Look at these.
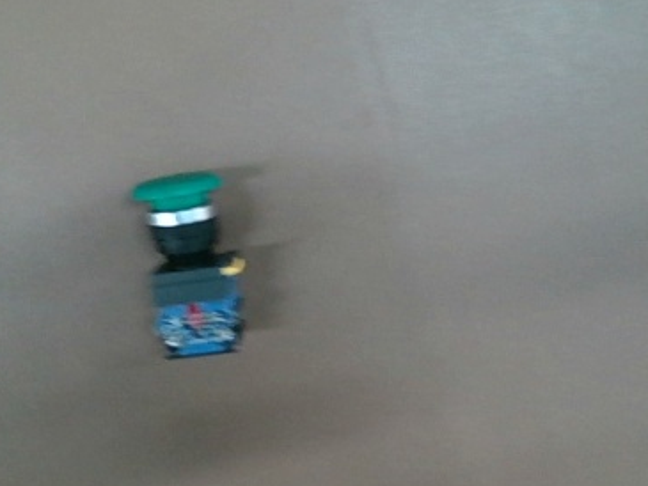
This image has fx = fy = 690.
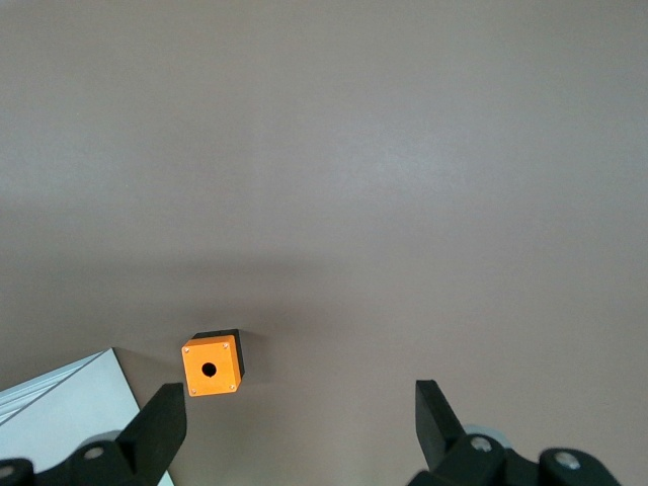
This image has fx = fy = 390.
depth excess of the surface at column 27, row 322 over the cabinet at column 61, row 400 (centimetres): 13.8
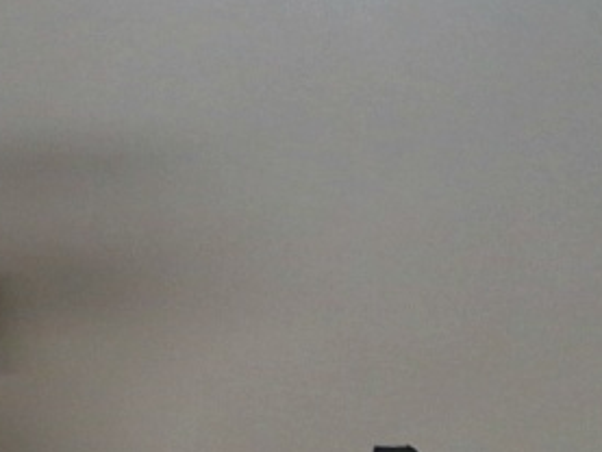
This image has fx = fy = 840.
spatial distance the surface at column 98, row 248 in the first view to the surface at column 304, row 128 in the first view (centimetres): 11.0
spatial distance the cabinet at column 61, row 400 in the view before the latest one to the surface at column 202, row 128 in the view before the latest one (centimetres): 41.9
